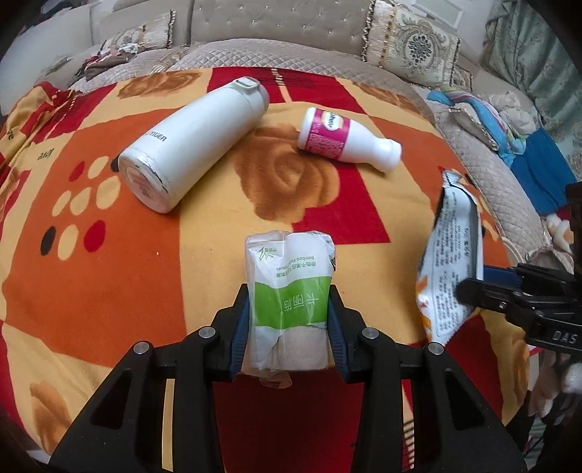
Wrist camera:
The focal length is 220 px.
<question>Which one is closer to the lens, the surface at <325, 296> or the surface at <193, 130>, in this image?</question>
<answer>surface at <325, 296></answer>
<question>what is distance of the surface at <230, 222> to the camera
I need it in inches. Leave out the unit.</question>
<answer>7.0</answer>
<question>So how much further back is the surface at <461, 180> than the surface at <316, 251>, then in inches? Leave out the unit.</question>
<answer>6.3</answer>
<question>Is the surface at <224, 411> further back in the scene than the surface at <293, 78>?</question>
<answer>No</answer>
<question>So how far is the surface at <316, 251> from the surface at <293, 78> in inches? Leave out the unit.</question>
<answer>16.0</answer>
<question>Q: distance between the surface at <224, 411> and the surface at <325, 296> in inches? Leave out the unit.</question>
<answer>4.0</answer>
